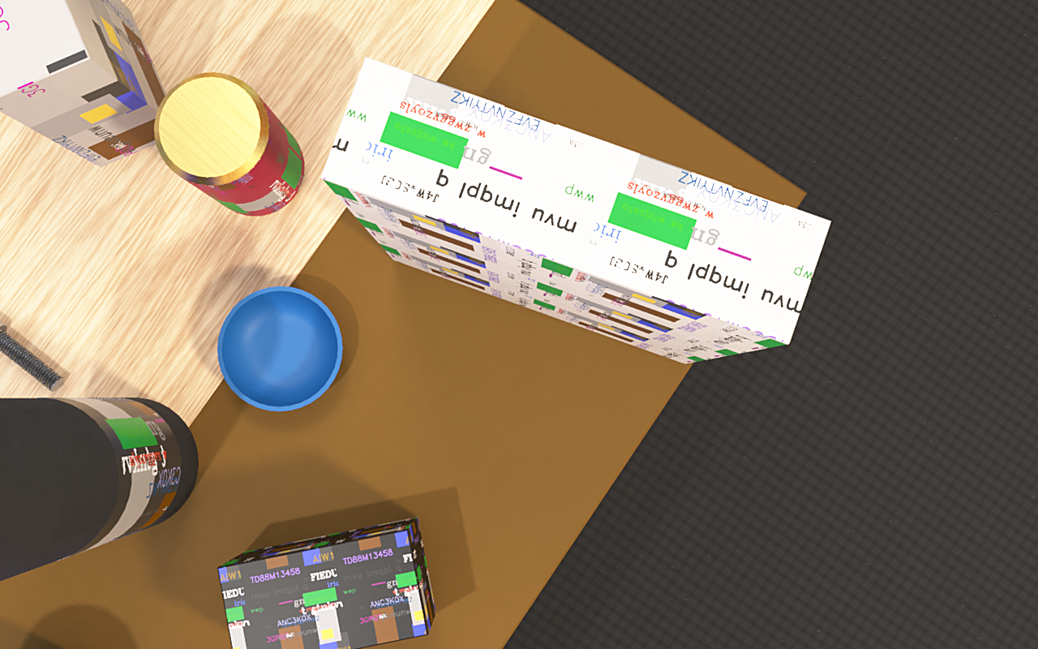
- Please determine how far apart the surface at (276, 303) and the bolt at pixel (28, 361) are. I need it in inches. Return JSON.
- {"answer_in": 6.5}
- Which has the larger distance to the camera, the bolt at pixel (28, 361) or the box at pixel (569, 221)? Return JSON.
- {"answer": "bolt"}
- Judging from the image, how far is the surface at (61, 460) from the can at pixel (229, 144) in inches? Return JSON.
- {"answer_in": 8.2}
